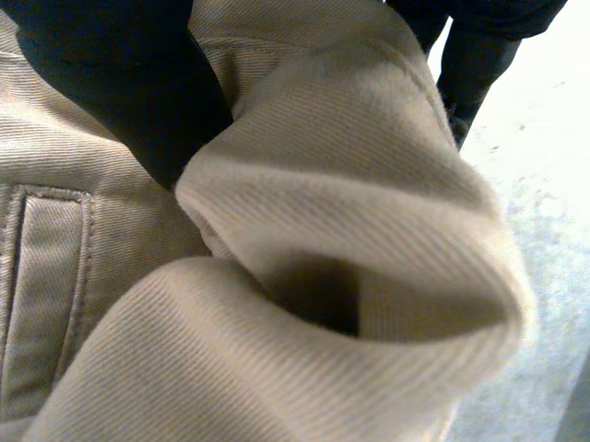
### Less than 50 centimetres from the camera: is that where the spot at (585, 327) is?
No.

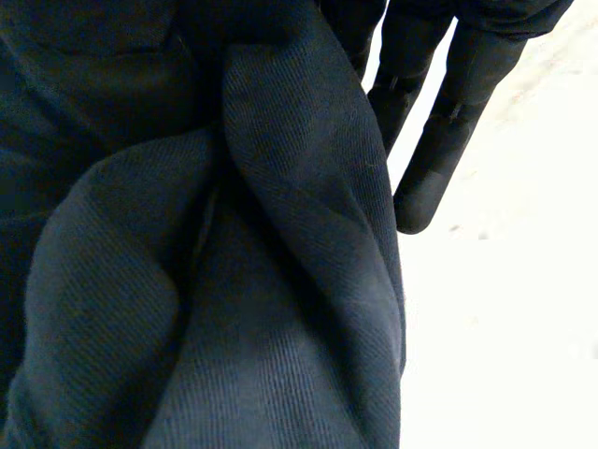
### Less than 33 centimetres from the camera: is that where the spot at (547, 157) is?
No.

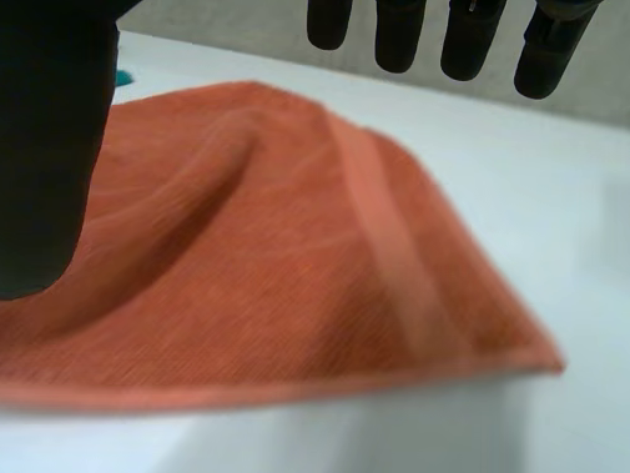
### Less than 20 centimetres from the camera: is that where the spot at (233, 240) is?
No.

